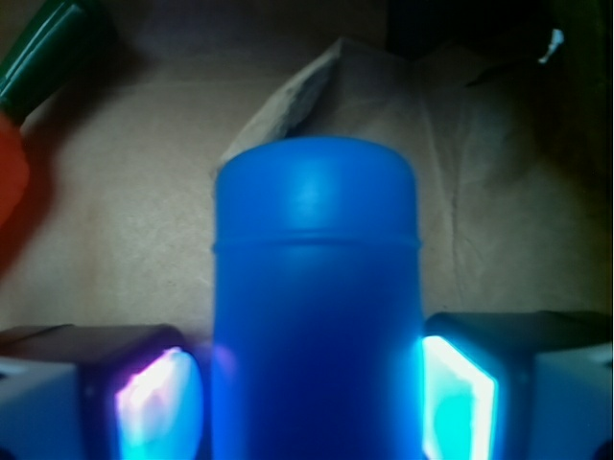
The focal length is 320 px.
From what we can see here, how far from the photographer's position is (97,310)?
6.4 cm

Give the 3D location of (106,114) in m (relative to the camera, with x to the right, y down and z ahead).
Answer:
(-0.043, -0.028, 0.070)

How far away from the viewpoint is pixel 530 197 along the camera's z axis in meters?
0.075

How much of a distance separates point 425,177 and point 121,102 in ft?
0.245

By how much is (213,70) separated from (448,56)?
59mm

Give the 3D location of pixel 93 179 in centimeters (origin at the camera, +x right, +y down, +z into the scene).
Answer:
(-4.4, -1.2, 6.8)

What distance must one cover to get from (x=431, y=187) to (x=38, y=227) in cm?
9.1

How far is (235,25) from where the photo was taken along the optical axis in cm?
7.9

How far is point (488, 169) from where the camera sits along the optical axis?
76mm

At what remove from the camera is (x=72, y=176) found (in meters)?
0.068

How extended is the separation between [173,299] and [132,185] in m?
0.027

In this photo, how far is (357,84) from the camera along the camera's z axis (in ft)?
0.257

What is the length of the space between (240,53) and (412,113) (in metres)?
0.046

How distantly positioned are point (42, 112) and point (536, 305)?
5.04 inches

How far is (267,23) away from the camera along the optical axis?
7.9 cm

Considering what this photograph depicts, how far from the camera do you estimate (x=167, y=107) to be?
0.072m

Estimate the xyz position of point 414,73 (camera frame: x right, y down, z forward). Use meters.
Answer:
(0.032, -0.041, 0.079)

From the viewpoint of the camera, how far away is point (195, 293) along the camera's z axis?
2.65 inches
